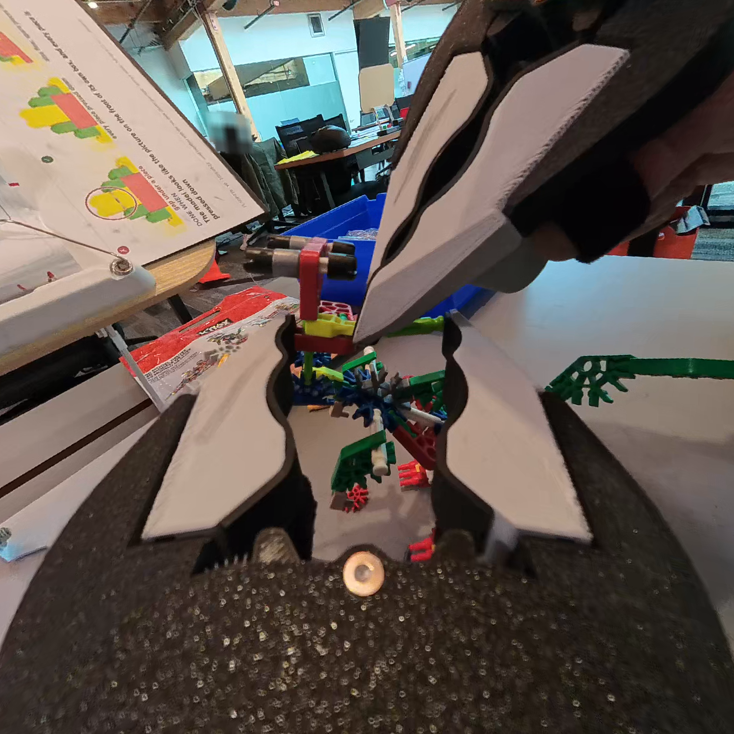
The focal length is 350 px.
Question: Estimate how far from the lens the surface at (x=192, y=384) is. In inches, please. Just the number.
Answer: 16.6

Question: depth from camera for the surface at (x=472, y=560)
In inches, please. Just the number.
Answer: 2.3

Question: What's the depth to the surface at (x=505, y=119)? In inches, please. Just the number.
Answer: 3.6

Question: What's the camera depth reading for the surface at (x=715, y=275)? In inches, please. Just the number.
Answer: 14.0

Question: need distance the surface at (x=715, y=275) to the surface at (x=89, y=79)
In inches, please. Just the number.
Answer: 23.8

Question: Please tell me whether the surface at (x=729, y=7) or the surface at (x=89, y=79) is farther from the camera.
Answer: surface at (x=89, y=79)

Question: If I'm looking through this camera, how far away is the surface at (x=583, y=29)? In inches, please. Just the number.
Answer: 3.1

